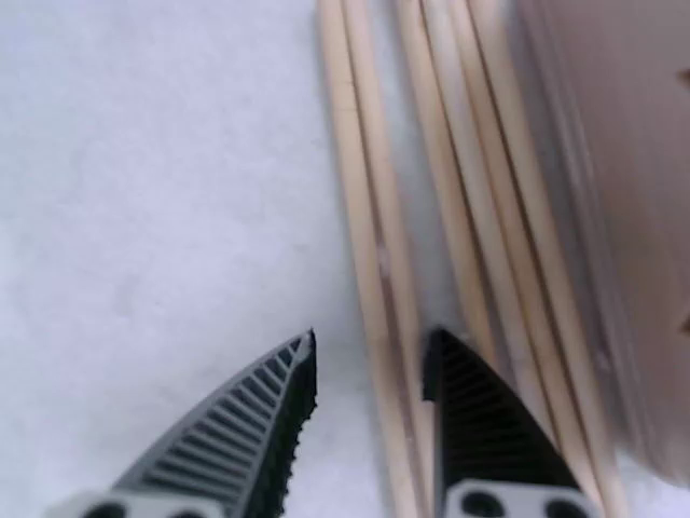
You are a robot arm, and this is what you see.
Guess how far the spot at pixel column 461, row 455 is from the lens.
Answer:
8.5 cm
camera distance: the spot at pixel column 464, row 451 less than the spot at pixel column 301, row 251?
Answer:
yes
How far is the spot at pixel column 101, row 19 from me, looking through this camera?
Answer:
11.9 cm
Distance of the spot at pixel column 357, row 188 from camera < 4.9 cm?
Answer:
no
